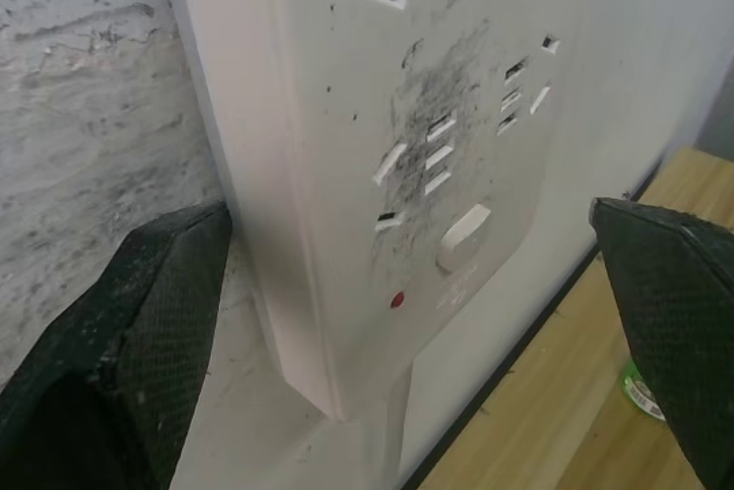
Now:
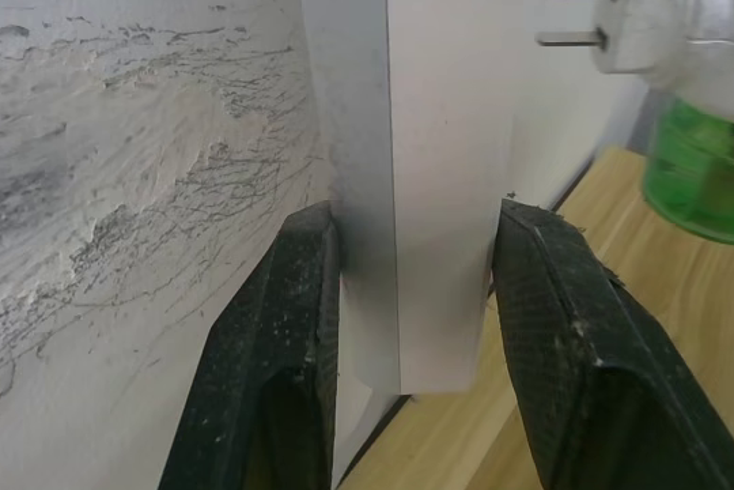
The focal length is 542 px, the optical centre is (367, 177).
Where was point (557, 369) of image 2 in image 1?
on the gripper
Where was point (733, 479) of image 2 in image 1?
on the gripper
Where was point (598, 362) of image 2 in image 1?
on the gripper
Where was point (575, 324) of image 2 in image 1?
on the gripper
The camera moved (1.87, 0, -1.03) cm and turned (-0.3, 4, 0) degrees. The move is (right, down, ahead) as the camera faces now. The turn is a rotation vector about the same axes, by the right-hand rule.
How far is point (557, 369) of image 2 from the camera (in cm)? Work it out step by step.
Match in image 1: it moves with the camera, so can't triangulate
Depth by eye ≈ 6.5 cm
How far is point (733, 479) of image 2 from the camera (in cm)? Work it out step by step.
Match in image 1: it moves with the camera, so can't triangulate
Depth by eye ≈ 5.5 cm
